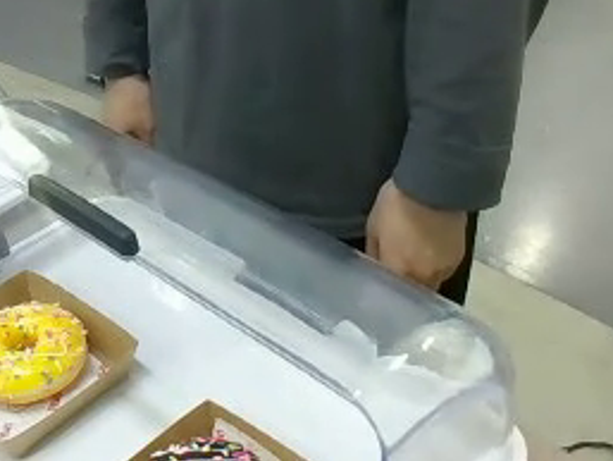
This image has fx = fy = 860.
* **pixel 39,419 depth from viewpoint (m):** 0.6
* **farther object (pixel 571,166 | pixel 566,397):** pixel 571,166
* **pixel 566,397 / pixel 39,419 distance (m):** 1.4
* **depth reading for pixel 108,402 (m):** 0.6
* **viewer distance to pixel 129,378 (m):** 0.6
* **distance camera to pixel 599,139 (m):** 2.5
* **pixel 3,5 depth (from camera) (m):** 3.5
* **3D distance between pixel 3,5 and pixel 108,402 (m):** 3.3
